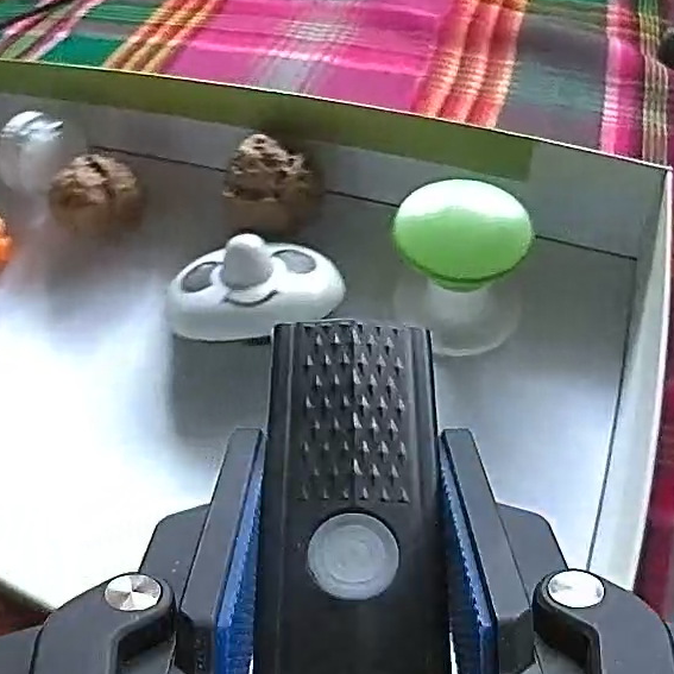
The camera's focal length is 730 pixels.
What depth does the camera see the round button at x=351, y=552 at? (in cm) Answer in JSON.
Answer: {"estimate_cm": 9.7}
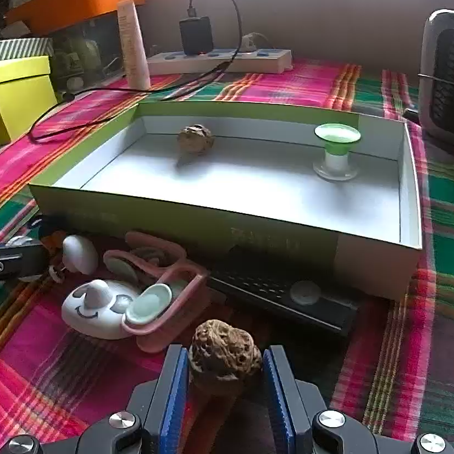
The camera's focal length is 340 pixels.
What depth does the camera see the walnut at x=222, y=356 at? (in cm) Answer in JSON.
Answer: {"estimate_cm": 11.8}
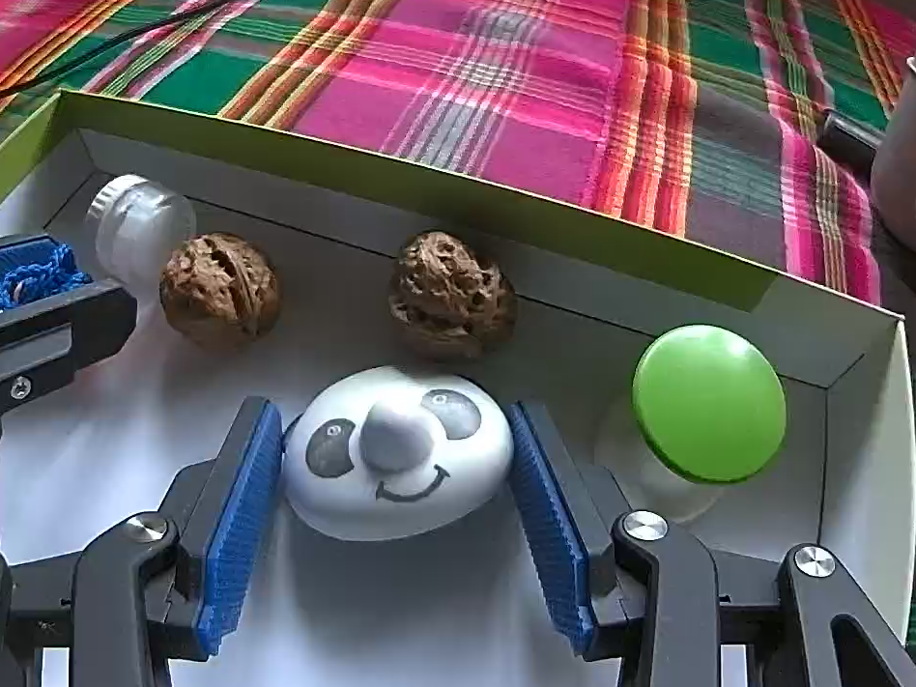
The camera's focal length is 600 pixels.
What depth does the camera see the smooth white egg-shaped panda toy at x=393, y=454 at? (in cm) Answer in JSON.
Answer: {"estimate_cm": 10.0}
